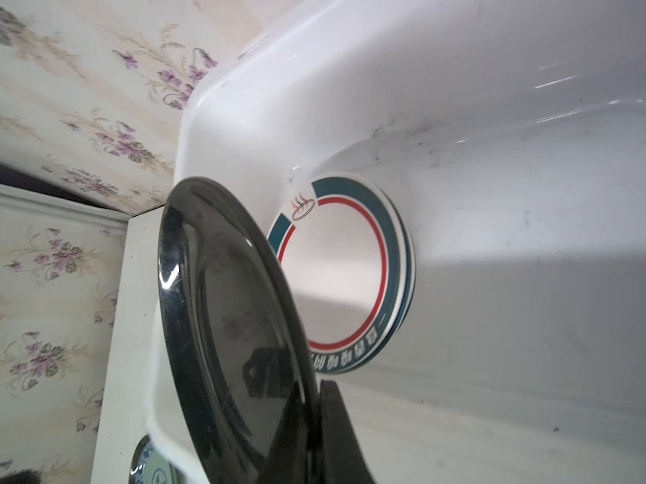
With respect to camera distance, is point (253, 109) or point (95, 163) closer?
point (253, 109)

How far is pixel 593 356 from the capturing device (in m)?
0.192

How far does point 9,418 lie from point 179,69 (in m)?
0.747

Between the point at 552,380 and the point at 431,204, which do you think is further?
the point at 431,204

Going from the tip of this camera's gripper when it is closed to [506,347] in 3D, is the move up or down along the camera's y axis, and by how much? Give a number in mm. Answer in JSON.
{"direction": "down", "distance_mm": 27}

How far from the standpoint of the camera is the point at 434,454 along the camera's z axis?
234 millimetres

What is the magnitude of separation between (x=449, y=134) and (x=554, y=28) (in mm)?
93

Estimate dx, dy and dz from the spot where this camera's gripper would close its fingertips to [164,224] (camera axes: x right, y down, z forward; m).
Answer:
(-0.086, -0.059, 0.057)

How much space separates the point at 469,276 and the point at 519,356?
0.211ft

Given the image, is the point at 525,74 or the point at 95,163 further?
the point at 95,163

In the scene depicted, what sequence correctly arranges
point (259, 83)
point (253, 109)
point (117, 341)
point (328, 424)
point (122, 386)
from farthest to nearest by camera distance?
point (117, 341) > point (122, 386) > point (253, 109) > point (259, 83) > point (328, 424)

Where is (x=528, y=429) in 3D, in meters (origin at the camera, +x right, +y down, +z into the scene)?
(0.148, 0.127, 0.204)

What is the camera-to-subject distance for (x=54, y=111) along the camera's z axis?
386mm

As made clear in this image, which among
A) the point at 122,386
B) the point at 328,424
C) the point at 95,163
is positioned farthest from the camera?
the point at 122,386

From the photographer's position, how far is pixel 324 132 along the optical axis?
308 mm

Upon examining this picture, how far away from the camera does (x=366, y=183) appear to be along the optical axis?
0.246m

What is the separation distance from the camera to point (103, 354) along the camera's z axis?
2.195 ft

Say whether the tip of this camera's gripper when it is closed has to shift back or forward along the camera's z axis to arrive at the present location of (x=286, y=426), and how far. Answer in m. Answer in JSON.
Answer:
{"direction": "back", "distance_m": 0.024}

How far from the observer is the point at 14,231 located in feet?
1.828

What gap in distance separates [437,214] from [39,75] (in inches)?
19.89

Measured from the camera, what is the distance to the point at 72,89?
0.345 metres

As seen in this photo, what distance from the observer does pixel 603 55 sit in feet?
0.654

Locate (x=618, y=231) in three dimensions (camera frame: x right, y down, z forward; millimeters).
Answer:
(202, -7, 195)

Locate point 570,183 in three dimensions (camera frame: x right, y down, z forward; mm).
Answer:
(186, -42, 213)

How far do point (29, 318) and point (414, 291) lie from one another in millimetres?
802

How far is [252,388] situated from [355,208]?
0.170 metres

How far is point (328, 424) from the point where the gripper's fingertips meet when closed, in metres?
0.029
